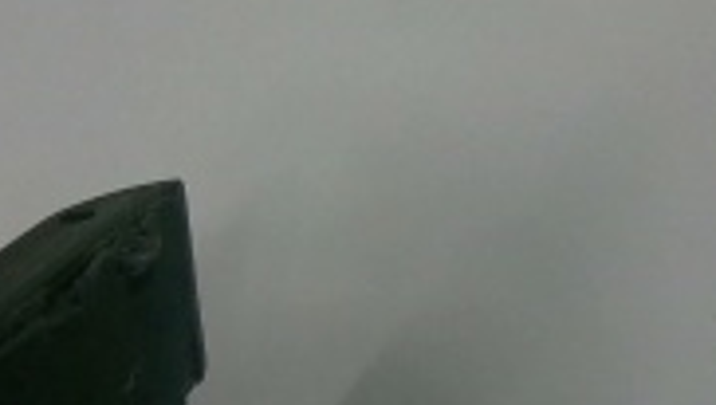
Of the point at (175,139) and the point at (383,391), the more remote from the camera is the point at (175,139).
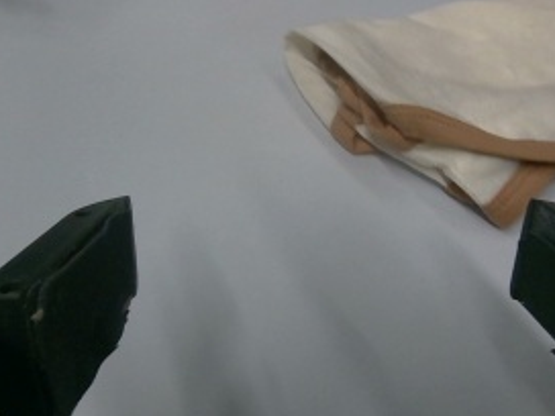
Of the point at (303,92) and the point at (35,211), the more remote from the camera is the point at (303,92).
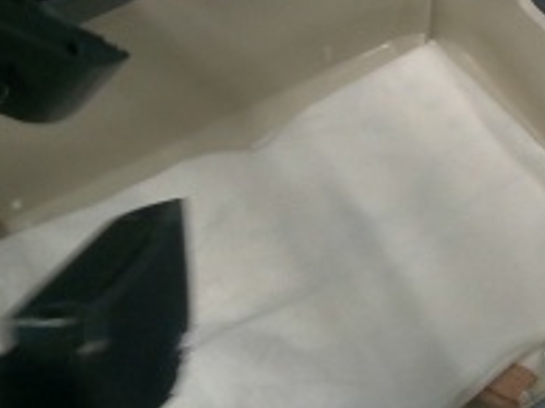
Of the point at (375,250) and the point at (325,82), the more remote from the camera is the point at (325,82).
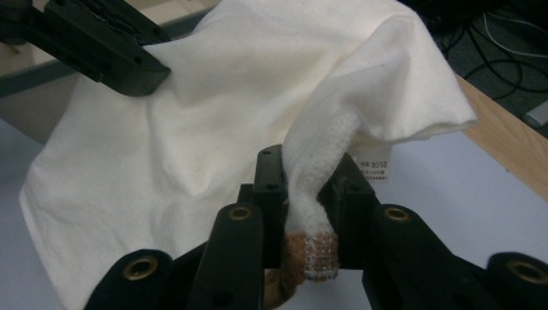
Of the point at (509,102) and the point at (388,63), the more remote from the camera is the point at (509,102).
